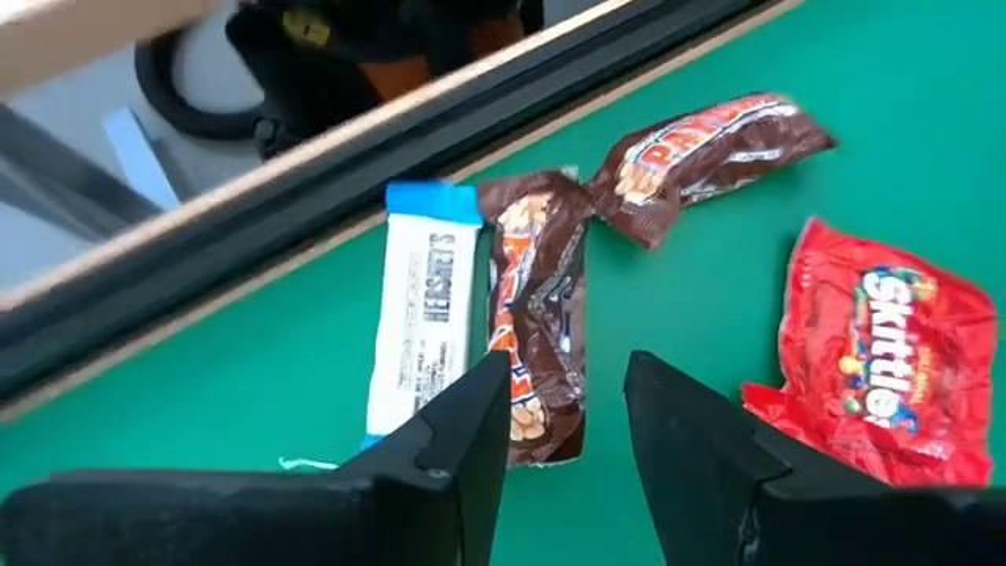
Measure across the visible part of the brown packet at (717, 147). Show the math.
Real size ≈ 7.5 cm
Edges: (601, 214), (794, 104)
Size in the image = √((794 - 601)² + (214 - 104)²) = 222 px
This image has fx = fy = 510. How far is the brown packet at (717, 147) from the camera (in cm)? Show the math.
Distance from the camera = focal length × real size / size in the image = 510 × 7.5 / 222 = 17.2 cm
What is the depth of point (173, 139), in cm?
101.2
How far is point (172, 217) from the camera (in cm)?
16.7
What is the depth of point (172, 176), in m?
0.986
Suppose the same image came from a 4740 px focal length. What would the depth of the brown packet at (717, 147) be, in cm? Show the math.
Distance from the camera = focal length × real size / size in the image = 4740 × 7.5 / 222 = 160.1 cm
